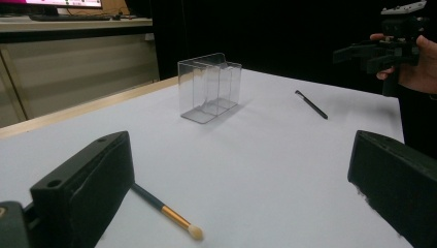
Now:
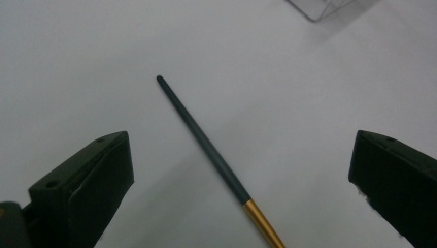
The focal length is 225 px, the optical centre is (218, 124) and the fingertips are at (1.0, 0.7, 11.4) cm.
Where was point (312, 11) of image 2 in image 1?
[201, 119]
